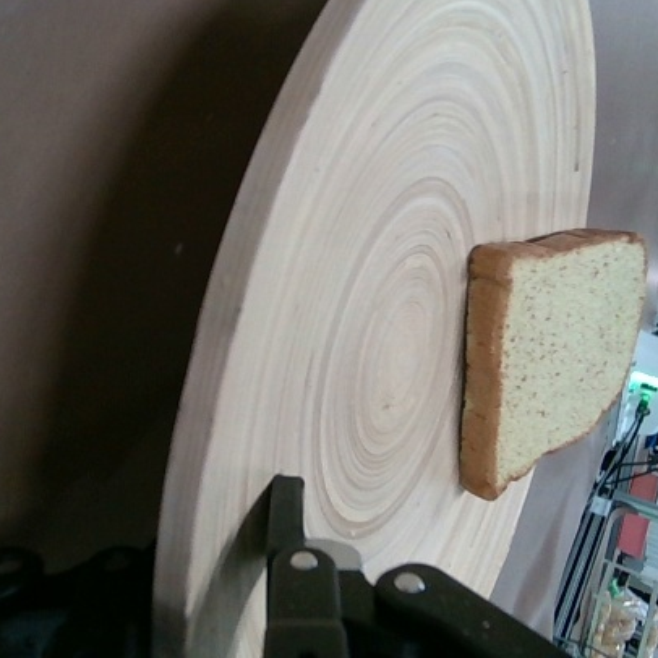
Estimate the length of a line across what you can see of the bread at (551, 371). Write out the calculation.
Real span ≈ 10.5 cm
Endpoints: (548, 450), (559, 232)
Span in pixels = √((559 - 548)² + (450 - 232)²) = 218 px
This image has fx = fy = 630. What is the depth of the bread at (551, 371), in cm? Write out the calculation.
Depth = focal length × real span / span in pixels = 630 × 10.5 / 218 = 30.3 cm
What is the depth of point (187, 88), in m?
0.13
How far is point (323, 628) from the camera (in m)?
0.09
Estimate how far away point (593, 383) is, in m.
0.32
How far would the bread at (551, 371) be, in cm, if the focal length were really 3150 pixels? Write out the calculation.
Depth = focal length × real span / span in pixels = 3150 × 10.5 / 218 = 151.7 cm
